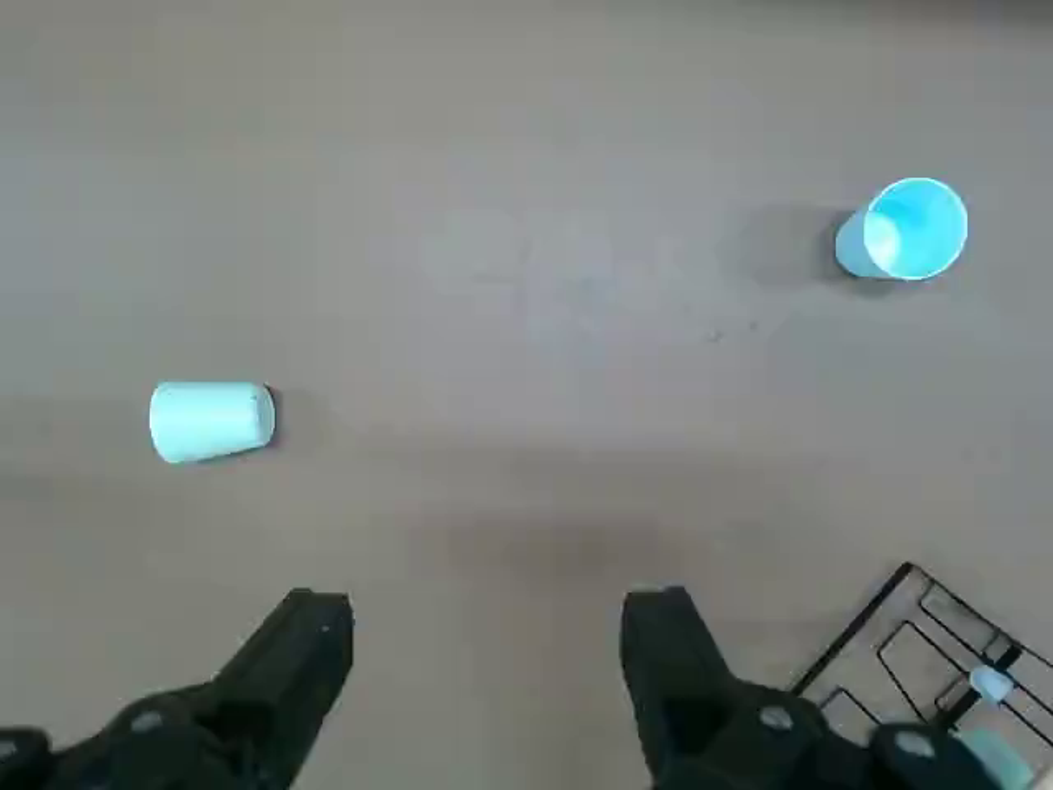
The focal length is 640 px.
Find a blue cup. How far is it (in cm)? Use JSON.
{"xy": [203, 420], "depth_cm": 53.8}
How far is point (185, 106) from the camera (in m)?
0.574
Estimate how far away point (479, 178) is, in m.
0.569
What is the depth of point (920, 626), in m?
0.589
